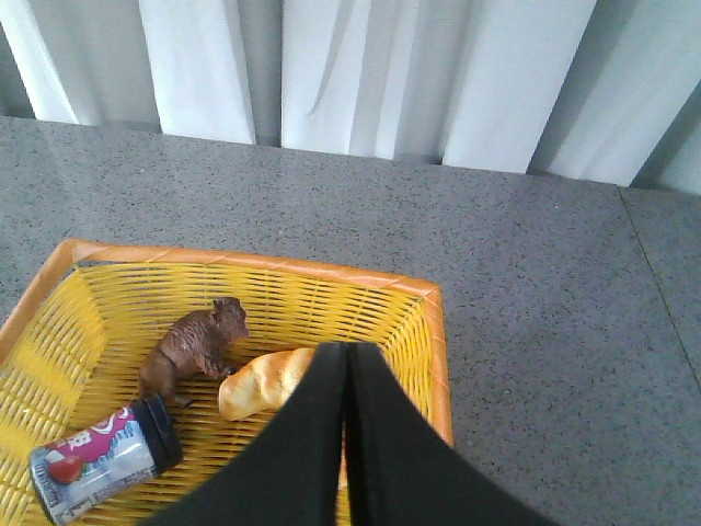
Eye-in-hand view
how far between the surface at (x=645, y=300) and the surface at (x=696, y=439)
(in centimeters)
13.3 cm
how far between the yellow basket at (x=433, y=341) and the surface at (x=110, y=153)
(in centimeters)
38.8 cm
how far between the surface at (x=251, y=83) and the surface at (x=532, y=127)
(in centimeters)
29.3 cm
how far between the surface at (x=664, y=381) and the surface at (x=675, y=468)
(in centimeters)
7.4 cm
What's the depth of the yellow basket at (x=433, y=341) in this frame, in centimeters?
38.6 cm
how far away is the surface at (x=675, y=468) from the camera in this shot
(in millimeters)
409 mm
